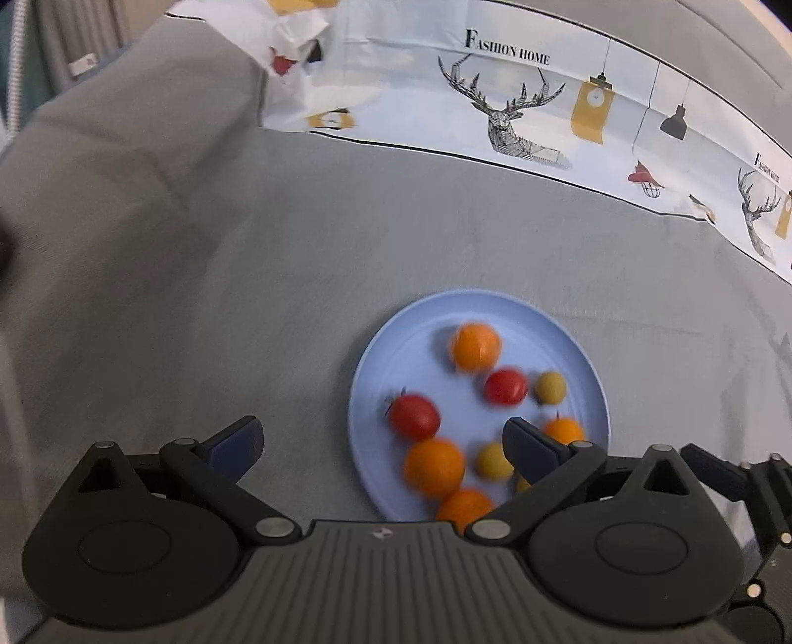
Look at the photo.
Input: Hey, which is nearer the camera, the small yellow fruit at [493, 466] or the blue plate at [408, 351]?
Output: the small yellow fruit
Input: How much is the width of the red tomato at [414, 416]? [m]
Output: 0.034m
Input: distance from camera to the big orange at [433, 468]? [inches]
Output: 7.9in
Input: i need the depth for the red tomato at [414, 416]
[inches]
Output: 8.7in
